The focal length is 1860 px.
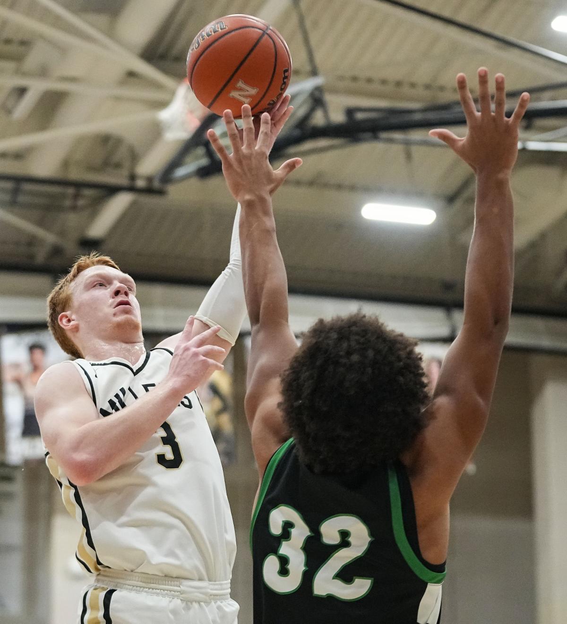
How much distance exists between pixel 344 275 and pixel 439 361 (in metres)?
3.15

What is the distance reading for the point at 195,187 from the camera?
75.9 ft

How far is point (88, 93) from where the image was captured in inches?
679

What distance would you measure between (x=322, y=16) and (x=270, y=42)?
36.9ft

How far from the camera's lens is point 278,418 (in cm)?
416

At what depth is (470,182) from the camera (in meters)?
23.5

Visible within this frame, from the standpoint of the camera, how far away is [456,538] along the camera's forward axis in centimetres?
2253

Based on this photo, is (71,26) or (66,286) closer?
(66,286)

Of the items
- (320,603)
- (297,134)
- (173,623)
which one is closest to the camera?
(320,603)

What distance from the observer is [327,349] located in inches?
152

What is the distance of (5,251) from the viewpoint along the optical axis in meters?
23.4

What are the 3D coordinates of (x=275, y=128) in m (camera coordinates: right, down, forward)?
(-0.02, -0.54, 5.49)

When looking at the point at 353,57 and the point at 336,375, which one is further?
the point at 353,57

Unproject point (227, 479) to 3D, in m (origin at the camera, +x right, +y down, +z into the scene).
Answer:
(-0.64, 1.91, 21.16)

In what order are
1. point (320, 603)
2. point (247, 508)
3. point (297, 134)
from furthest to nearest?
point (247, 508), point (297, 134), point (320, 603)

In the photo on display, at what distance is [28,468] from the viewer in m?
21.0

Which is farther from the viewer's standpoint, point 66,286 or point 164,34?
point 164,34

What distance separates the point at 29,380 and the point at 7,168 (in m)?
2.44

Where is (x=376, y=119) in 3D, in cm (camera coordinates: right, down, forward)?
(81, -169, 1632)

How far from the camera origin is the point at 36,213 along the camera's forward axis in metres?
23.4

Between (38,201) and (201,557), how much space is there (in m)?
18.2

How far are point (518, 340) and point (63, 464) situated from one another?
64.6 feet

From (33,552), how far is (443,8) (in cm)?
731
